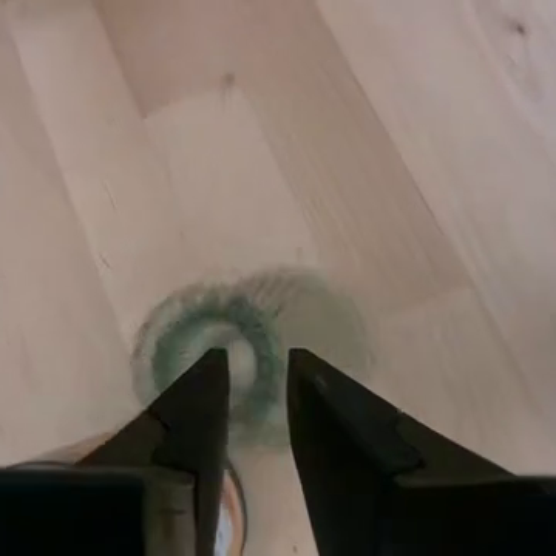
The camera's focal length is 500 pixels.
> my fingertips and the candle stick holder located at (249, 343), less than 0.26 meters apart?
yes
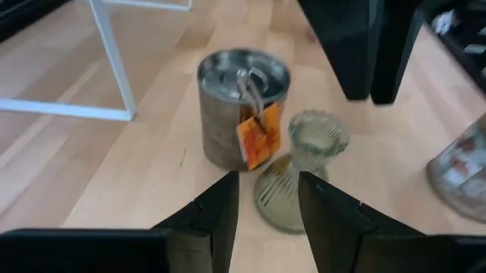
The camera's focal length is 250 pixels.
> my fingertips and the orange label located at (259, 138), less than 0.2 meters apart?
yes
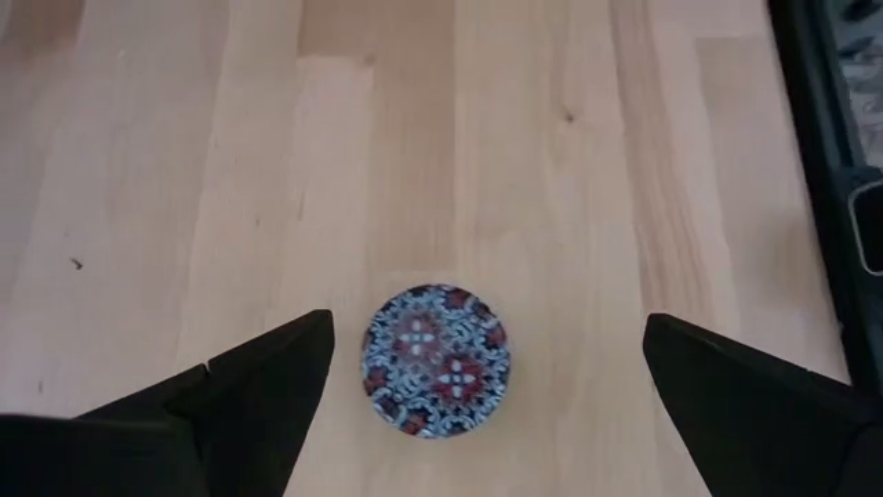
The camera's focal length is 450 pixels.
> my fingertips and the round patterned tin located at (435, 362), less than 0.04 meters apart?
no
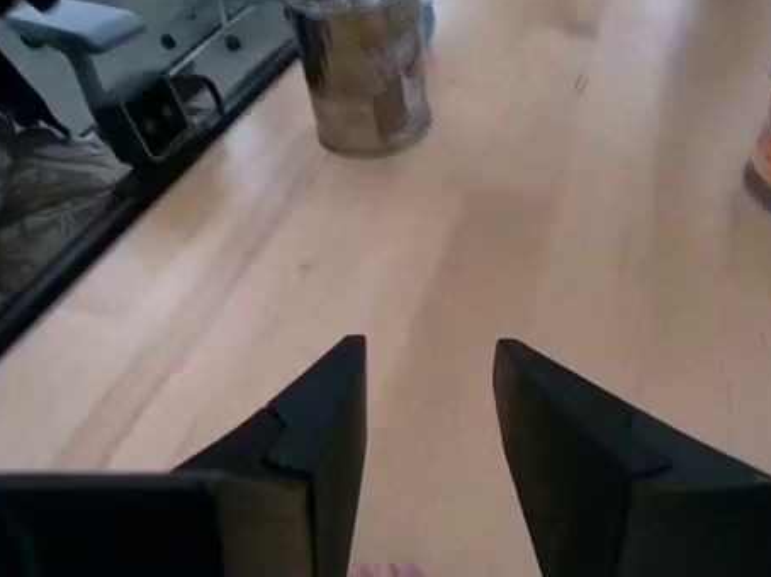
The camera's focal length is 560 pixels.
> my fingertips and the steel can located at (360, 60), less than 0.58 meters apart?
yes
